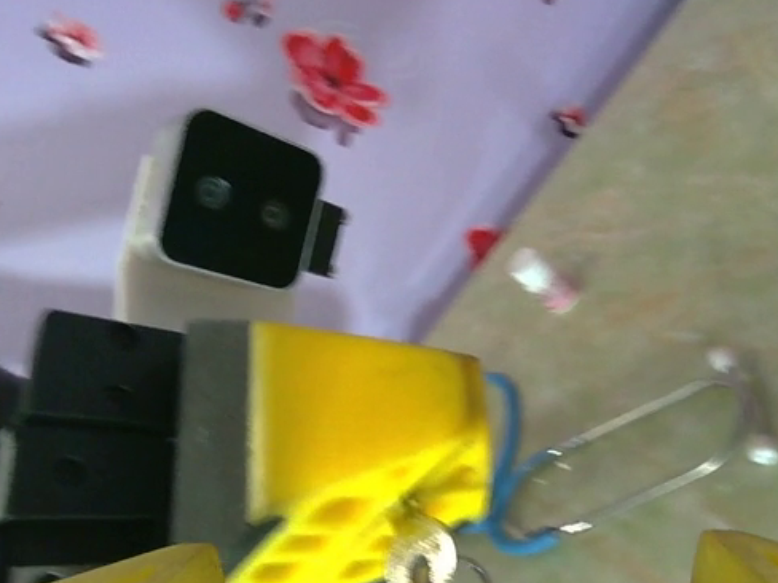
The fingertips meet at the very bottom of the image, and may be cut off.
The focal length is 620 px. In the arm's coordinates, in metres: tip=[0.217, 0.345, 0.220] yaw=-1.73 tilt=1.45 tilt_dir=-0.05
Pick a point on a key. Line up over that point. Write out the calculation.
Key: pixel (421, 553)
Where the gripper would land: below the picture
Offset right in the picture: about -0.010 m
Offset up in the picture: about 0.008 m
Picture right, in the arm's axes = (cos(yaw), sin(yaw)) = (cos(-1.73), sin(-1.73)) = (-0.159, -0.987)
Picture up, in the arm's axes = (-sin(yaw), cos(yaw)) = (0.987, -0.159)
Move = offset right * picture right + offset up * picture up = -0.010 * (-0.159, -0.987) + 0.008 * (0.987, -0.159) = (0.009, 0.009) m
Goal = tip + move = (0.217, 0.345) + (0.009, 0.009) = (0.226, 0.354) m
Distance to move = sqrt(0.009^2 + 0.009^2) = 0.013 m
Lined up before moving (within 0.02 m)? 0.013 < 0.02, so yes
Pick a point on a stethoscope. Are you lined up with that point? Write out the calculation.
Stethoscope: pixel (649, 451)
Where the gripper would land: below the picture
Offset right in the picture: about -0.042 m
Offset up in the picture: about 0.189 m
Picture right, in the arm's axes = (cos(yaw), sin(yaw)) = (cos(-1.73), sin(-1.73)) = (-0.159, -0.987)
Picture up, in the arm's axes = (-sin(yaw), cos(yaw)) = (0.987, -0.159)
Move = offset right * picture right + offset up * picture up = -0.042 * (-0.159, -0.987) + 0.189 * (0.987, -0.159) = (0.193, 0.011) m
Goal = tip + move = (0.217, 0.345) + (0.193, 0.011) = (0.410, 0.356) m
Distance to move = sqrt(0.193^2 + 0.011^2) = 0.193 m
Lined up (within 0.02 m)? 0.193 >= 0.02, so no
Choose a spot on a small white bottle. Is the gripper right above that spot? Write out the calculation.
Small white bottle: pixel (546, 279)
Where the gripper would land: below the picture
Offset right in the picture: about -0.056 m
Offset up in the picture: about 0.351 m
Picture right, in the arm's axes = (cos(yaw), sin(yaw)) = (cos(-1.73), sin(-1.73)) = (-0.159, -0.987)
Picture up, in the arm's axes = (-sin(yaw), cos(yaw)) = (0.987, -0.159)
Move = offset right * picture right + offset up * picture up = -0.056 * (-0.159, -0.987) + 0.351 * (0.987, -0.159) = (0.355, -0.001) m
Goal = tip + move = (0.217, 0.345) + (0.355, -0.001) = (0.572, 0.344) m
Distance to move = sqrt(0.355^2 + (-0.001)^2) = 0.355 m
Lined up (within 0.02 m)? 0.355 >= 0.02, so no
